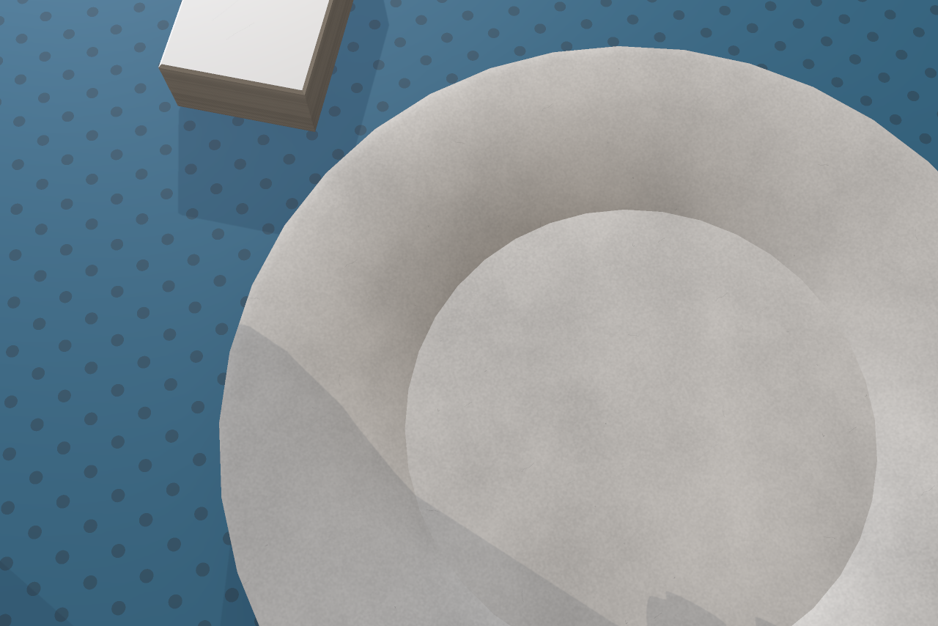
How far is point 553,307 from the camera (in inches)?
11.18

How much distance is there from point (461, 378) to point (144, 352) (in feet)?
0.280

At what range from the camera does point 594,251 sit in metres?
0.289

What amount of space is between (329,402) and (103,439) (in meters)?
0.061

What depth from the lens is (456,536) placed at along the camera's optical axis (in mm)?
264

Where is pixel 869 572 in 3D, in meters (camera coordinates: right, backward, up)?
(0.098, -0.259, -0.063)

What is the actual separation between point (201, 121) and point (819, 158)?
17.4 cm

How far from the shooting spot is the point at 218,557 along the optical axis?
0.875ft

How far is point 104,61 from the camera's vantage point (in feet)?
1.029

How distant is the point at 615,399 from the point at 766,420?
3.9 cm

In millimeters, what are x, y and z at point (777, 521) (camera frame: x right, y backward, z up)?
(77, -265, -52)

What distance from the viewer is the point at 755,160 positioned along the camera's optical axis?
0.954ft

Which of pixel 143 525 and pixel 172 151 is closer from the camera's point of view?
pixel 143 525

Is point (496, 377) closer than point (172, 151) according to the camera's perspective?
Yes

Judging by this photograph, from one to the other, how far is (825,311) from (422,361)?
108mm

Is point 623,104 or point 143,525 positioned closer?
point 143,525

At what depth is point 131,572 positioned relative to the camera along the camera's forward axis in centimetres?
26.6

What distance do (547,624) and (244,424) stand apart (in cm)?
8.9

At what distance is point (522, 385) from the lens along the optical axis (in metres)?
0.277

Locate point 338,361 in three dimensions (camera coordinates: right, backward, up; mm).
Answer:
(-34, -272, -12)

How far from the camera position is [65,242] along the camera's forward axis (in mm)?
295
